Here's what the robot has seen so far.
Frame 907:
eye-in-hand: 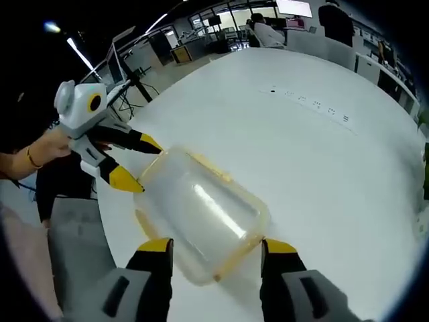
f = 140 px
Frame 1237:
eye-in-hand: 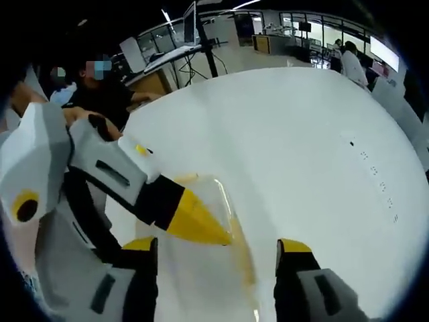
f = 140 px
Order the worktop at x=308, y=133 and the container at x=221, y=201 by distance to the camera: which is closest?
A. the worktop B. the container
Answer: B
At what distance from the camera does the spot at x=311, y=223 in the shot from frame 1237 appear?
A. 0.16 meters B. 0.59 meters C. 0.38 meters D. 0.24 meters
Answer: A
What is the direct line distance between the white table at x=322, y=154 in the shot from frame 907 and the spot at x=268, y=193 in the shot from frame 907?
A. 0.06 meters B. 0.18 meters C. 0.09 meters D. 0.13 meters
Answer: D
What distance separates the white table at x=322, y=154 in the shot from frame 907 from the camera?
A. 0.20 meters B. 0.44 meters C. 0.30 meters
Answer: A
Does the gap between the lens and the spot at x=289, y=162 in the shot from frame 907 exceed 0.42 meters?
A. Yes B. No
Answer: B
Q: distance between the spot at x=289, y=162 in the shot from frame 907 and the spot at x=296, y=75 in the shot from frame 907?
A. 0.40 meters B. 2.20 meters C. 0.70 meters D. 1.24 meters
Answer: A
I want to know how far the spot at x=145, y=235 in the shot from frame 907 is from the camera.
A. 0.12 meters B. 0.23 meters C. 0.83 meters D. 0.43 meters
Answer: B
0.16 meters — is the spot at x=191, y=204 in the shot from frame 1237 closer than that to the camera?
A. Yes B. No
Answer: A
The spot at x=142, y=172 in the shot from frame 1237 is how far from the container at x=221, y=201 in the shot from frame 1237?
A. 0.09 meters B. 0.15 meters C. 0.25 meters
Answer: B
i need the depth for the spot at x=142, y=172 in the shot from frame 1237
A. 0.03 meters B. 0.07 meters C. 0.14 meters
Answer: B
